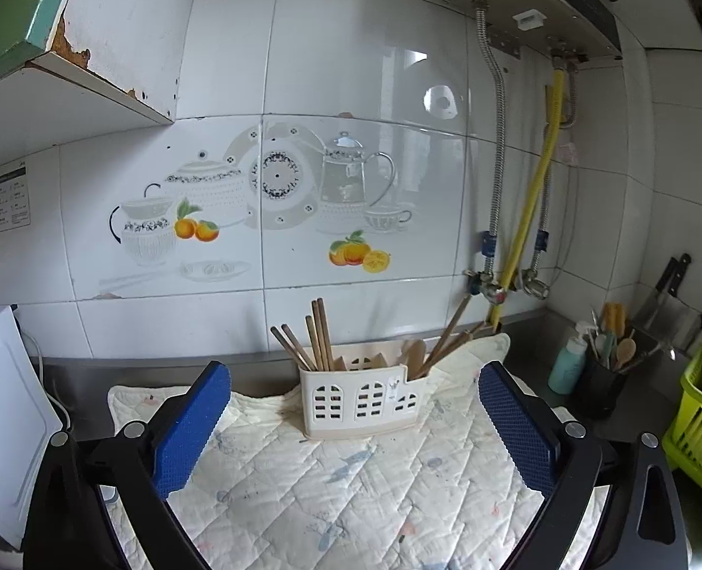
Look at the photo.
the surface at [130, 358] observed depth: 41.3 centimetres
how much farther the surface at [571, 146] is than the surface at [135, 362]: 7.6 centimetres
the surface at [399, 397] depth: 44.5 centimetres
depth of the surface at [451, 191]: 48.4 centimetres
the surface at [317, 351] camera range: 37.8 centimetres
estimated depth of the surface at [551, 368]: 62.5 centimetres
